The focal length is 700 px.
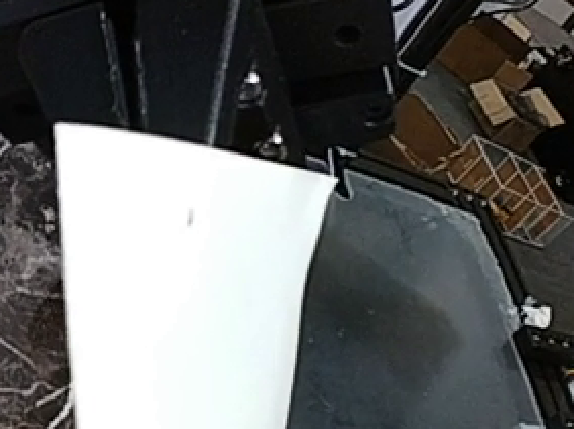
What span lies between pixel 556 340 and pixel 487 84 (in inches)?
112.53

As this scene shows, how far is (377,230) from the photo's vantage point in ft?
2.50

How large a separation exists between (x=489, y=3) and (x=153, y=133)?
0.62 meters

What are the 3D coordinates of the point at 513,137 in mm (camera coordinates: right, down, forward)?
(1125, -393, 3344)

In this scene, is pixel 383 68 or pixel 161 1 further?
pixel 383 68

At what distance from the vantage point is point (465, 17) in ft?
2.19

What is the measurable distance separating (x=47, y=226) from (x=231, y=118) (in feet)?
1.43

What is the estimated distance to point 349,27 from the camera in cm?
15.6

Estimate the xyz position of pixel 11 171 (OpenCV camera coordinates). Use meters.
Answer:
(-0.224, -0.038, 0.542)

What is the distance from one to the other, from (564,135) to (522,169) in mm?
679

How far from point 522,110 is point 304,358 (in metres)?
3.09

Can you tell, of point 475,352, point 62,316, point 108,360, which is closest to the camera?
point 108,360

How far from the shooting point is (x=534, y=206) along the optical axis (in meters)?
2.76

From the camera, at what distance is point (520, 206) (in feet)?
9.07

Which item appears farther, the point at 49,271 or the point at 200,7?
the point at 49,271

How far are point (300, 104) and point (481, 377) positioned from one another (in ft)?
1.96

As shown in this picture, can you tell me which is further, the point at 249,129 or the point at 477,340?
the point at 477,340

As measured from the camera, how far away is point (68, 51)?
0.414 feet

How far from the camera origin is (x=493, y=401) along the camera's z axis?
67.7 cm

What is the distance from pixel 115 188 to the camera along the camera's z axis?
0.246 ft

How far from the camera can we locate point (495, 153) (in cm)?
284.5

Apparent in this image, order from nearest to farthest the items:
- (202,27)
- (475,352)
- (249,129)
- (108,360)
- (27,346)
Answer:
(108,360) → (202,27) → (249,129) → (27,346) → (475,352)

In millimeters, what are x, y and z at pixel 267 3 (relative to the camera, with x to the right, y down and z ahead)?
(-3, -46, 148)
